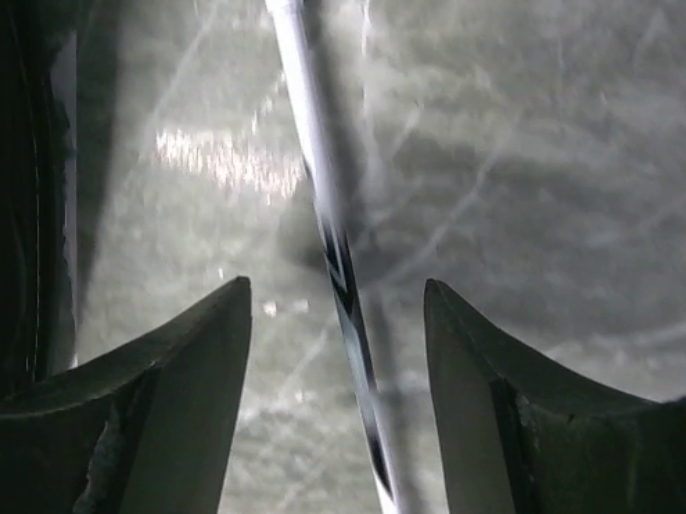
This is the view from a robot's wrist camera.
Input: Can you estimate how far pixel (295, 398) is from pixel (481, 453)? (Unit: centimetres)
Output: about 11.9 cm
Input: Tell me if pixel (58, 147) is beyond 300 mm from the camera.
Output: nope
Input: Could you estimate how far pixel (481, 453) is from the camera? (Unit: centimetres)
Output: about 7.9 cm
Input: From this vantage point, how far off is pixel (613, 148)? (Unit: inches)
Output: about 5.3 in
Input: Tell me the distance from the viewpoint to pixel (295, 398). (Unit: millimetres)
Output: about 191 mm
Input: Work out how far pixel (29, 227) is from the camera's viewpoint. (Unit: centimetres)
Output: about 17.4 cm
